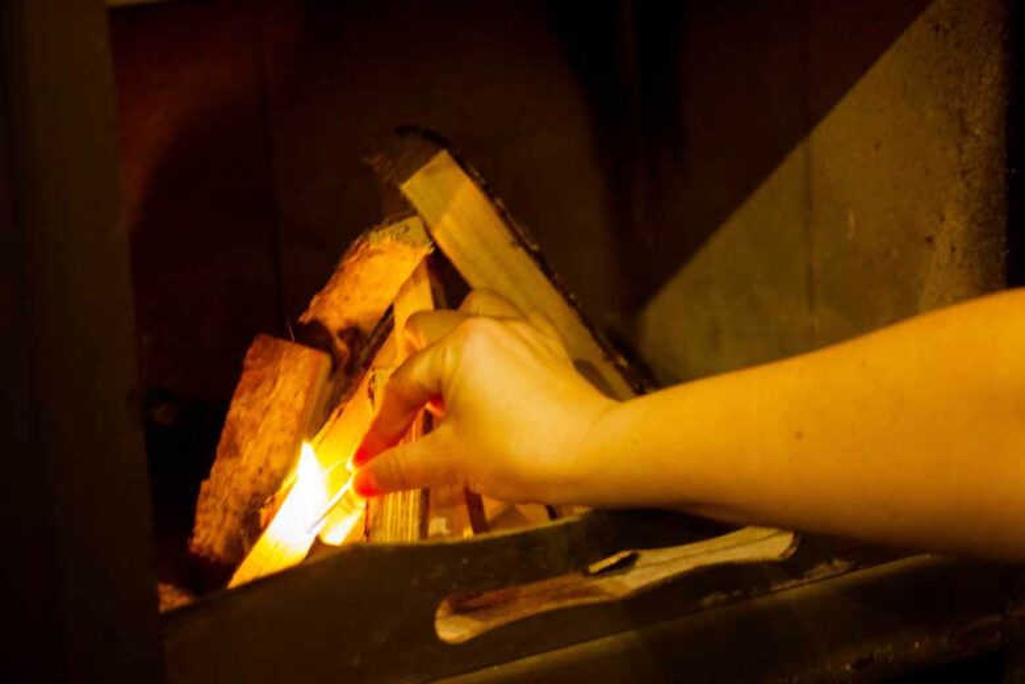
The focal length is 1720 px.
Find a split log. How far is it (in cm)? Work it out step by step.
Pixel: (500, 257)
Edges: (402, 146), (626, 396)
Size in the image = sqrt((626 - 402)^2 + (396 - 146)^2) = 336 px
Actual size ≈ 21.0 cm
Depth = focal length * actual size / size in the image = 1720 * 21.0 / 336 = 107.5 cm
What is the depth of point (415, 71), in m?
1.279
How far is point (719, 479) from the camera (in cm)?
80.9
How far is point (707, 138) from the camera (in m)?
1.272
